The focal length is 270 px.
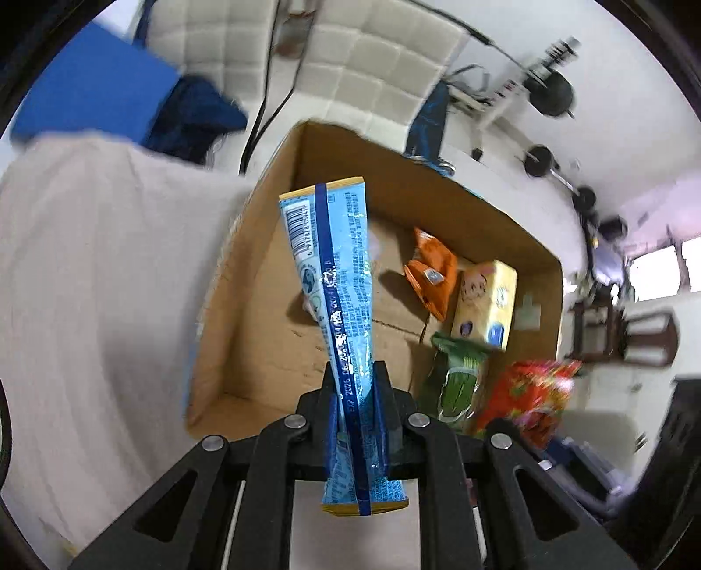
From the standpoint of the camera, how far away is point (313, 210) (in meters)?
0.113

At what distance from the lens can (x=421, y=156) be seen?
3.739ft

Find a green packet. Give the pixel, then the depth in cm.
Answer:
(460, 377), 27.9 cm

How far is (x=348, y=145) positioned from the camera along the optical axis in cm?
22.5

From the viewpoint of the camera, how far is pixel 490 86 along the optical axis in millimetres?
1227

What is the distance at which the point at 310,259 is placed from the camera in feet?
0.362

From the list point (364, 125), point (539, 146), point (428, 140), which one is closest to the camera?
point (364, 125)

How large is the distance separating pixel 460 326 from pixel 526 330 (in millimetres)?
100

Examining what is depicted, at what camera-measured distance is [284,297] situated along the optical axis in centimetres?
28.4

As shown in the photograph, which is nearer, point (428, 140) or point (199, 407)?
point (199, 407)

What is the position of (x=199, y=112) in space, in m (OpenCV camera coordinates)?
(-0.411, -0.499, 0.504)

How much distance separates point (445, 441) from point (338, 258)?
79 mm

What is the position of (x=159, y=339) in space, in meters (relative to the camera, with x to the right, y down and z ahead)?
(-0.214, 0.046, 0.240)

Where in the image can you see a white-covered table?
[88, 285]

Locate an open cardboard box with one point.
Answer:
[228,281]

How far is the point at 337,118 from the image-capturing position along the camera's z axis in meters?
0.710

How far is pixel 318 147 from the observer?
0.236 m

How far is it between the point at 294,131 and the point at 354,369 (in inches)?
8.35

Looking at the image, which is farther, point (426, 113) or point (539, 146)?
point (539, 146)

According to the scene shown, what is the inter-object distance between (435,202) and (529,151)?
2088 millimetres

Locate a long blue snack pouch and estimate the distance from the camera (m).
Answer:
(333, 281), 0.109 m
